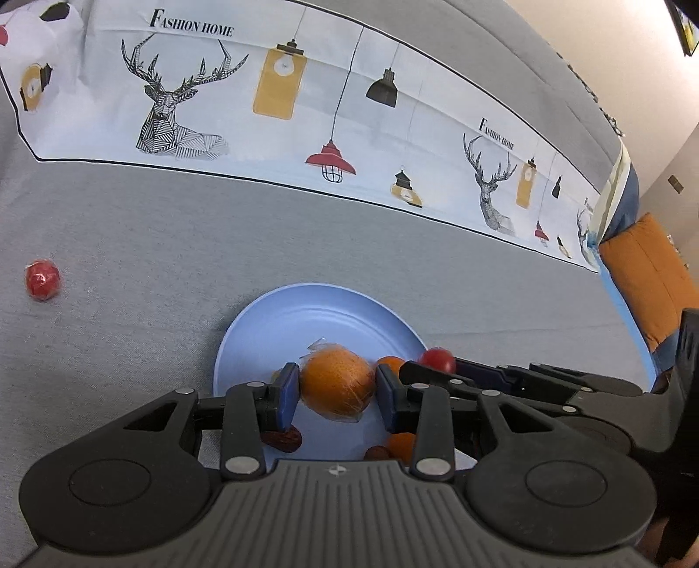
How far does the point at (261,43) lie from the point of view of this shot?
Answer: 35.9 centimetres
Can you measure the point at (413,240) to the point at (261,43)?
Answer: 37.0 centimetres
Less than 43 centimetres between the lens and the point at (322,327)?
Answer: yep
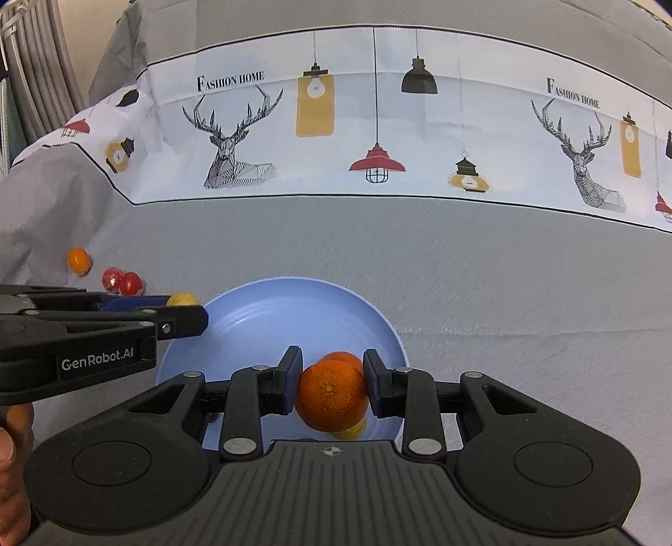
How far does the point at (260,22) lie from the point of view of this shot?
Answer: 38.9 centimetres
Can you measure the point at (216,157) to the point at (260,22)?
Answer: 25.9 centimetres
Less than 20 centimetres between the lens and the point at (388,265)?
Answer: nope
